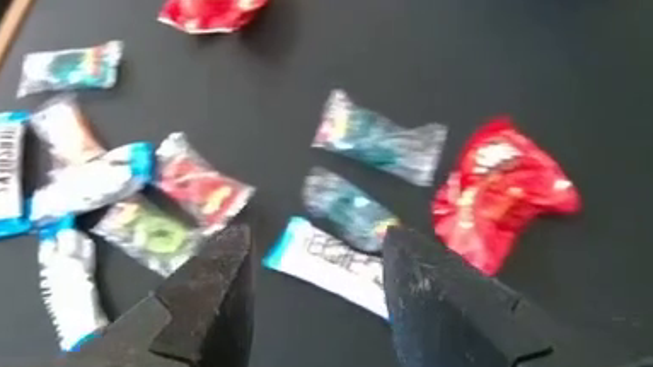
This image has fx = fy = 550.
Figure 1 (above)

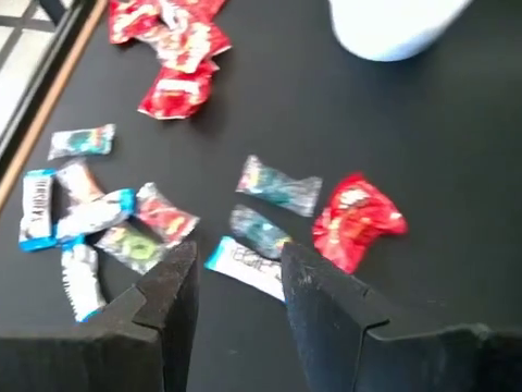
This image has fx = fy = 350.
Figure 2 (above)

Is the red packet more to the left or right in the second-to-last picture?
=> left
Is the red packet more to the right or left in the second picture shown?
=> left
